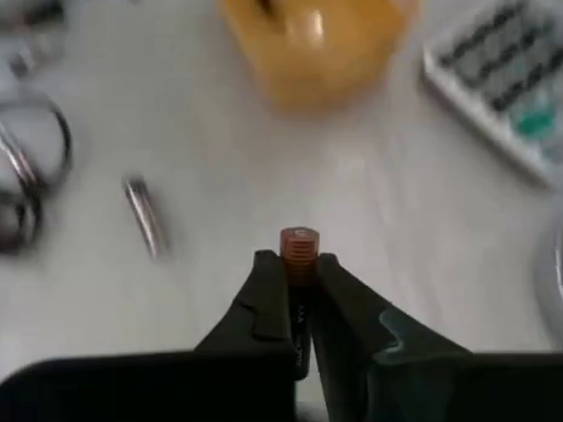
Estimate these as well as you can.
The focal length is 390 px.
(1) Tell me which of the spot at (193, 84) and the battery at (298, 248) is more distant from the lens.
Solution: That would be the spot at (193, 84).
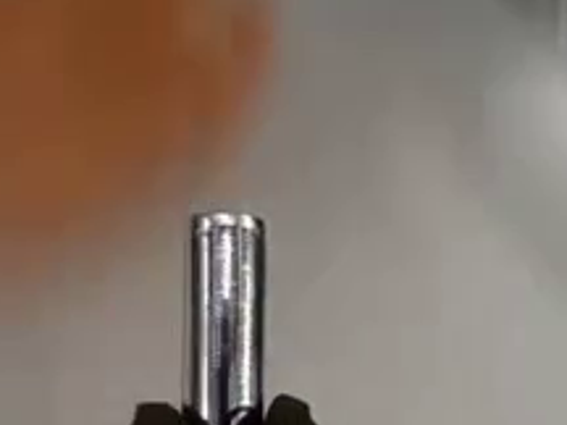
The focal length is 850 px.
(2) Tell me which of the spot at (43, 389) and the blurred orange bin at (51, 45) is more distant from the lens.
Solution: That would be the blurred orange bin at (51, 45).
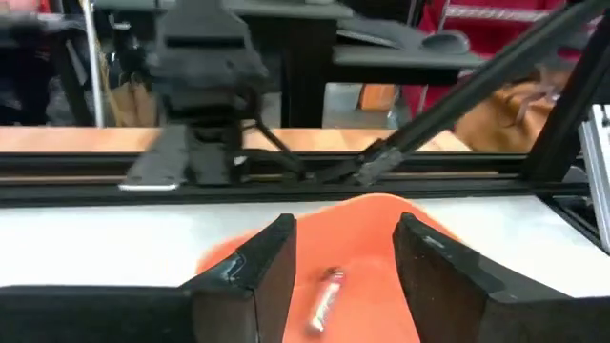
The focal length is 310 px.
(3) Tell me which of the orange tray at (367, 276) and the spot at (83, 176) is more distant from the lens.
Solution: That would be the spot at (83, 176).
